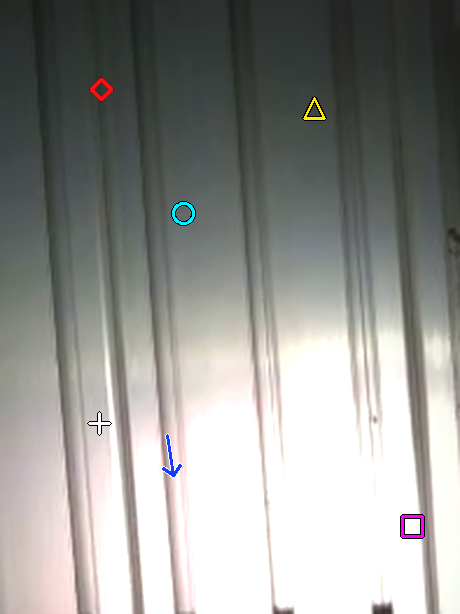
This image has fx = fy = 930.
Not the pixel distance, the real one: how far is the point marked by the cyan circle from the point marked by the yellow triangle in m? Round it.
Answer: The distance is about 0.07m.
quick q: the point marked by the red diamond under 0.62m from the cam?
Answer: yep
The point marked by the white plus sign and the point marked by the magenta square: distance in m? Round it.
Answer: It's about 0.13m.
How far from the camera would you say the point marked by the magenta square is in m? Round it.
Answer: The camera is 0.37m from the point marked by the magenta square.
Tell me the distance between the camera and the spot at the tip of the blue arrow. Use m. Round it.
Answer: Depth: 0.39m.
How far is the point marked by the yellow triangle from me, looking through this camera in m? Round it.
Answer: That's 0.36m.
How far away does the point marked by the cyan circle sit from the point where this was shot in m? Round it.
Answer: Roughly 0.37m from the viewpoint.
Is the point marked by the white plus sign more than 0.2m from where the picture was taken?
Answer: yep
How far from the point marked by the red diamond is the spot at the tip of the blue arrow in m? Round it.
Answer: About 0.16m apart.
